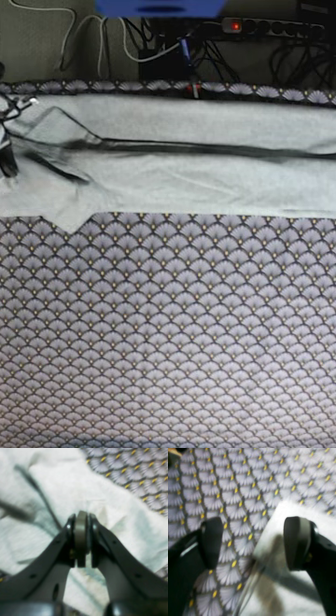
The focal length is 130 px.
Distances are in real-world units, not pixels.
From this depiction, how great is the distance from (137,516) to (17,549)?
17.0 cm

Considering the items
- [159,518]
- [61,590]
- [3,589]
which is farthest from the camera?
[159,518]

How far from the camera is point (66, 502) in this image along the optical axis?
7.11 inches

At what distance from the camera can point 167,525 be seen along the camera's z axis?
171mm

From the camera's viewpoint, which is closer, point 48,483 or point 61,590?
point 61,590

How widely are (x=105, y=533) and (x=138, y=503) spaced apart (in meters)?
0.12

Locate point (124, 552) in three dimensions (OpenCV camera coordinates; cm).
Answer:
(2.4, 1.2, 7.3)

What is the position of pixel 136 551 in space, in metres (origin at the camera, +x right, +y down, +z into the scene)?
(0.078, 0.028, 0.185)

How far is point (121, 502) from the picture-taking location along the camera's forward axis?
18.3 cm

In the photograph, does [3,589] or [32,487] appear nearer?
[3,589]

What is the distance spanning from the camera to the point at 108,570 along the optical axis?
8.0 centimetres

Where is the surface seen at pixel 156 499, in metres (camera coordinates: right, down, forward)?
(0.123, -0.055, 0.213)

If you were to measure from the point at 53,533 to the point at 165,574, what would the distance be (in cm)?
19.7

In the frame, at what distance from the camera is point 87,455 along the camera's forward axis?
19.8 cm

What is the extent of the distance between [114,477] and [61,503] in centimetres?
9.6

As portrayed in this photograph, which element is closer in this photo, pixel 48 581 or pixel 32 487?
pixel 48 581

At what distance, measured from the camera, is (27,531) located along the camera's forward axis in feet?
0.58

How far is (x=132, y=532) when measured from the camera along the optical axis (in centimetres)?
18.6

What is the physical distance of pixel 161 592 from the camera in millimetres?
48

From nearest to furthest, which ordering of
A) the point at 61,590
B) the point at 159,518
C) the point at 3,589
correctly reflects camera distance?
the point at 3,589 → the point at 61,590 → the point at 159,518

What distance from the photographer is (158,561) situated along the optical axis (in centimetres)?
17.0

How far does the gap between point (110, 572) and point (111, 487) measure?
0.466ft

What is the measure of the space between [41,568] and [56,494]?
13.7 centimetres
